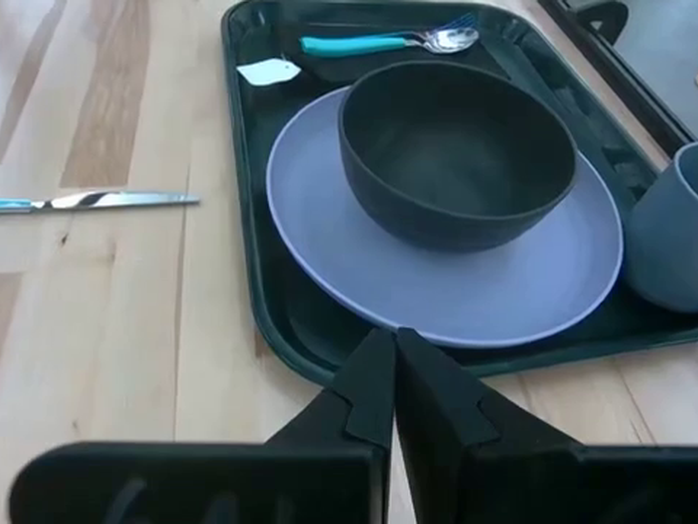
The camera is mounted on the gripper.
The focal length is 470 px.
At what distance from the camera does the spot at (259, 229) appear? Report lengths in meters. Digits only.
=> 0.314
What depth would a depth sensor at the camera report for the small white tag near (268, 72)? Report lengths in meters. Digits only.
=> 0.419
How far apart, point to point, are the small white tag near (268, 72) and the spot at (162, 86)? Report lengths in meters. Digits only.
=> 0.096
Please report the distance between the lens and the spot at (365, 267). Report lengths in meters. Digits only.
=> 0.313
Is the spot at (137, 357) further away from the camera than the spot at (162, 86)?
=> Nope
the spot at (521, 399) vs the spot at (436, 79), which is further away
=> spot at (436, 79)
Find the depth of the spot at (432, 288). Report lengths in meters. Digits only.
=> 0.309
